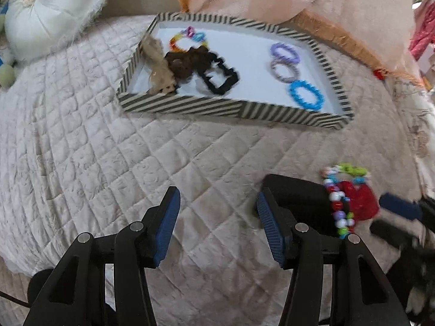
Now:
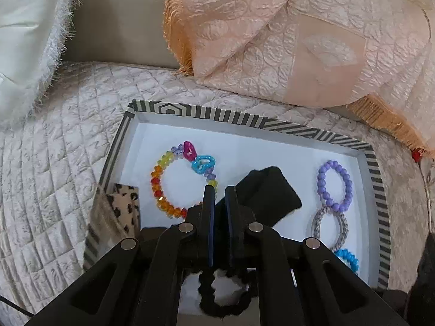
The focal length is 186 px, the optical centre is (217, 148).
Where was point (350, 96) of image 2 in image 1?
[290, 12]
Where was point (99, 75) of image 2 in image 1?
[123, 20]
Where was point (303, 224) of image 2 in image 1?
[262, 64]
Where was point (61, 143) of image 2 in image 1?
[105, 45]
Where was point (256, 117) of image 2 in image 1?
[226, 17]
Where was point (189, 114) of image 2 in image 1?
[189, 19]
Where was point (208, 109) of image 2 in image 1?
[200, 15]
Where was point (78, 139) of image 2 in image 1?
[118, 41]
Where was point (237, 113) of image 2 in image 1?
[215, 15]
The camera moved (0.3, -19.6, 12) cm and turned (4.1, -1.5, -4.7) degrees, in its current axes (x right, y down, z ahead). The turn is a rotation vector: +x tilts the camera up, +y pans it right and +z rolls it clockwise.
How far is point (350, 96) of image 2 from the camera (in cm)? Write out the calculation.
Same point in image 1: (290, 12)
Lens distortion: too large to triangulate
Depth ≈ 21.4 cm
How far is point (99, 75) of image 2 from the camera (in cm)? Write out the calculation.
Same point in image 1: (123, 20)
Lens distortion: too large to triangulate
Depth ≈ 25.6 cm
